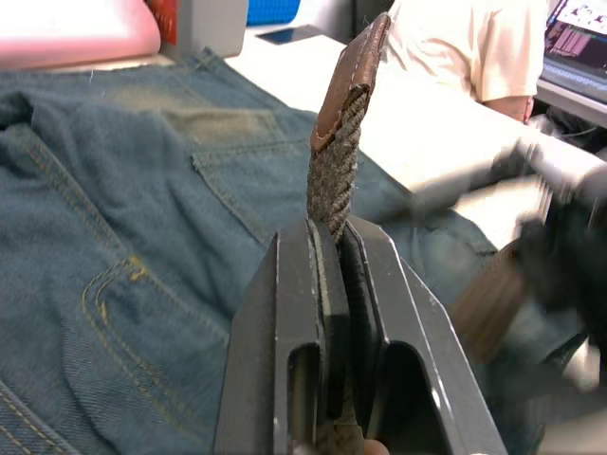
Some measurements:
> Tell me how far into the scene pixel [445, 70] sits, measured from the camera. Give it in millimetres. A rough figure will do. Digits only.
915
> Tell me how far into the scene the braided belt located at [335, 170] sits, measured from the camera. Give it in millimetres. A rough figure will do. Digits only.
86
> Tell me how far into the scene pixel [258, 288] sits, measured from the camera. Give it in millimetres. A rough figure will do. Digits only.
67
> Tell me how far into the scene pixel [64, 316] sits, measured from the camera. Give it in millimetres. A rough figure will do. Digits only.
181
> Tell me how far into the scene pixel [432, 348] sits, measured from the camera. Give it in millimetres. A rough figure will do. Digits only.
57
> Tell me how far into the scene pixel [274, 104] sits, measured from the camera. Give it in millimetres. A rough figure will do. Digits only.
454
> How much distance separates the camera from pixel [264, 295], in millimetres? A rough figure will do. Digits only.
66
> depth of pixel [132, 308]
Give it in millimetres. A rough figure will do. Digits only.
194
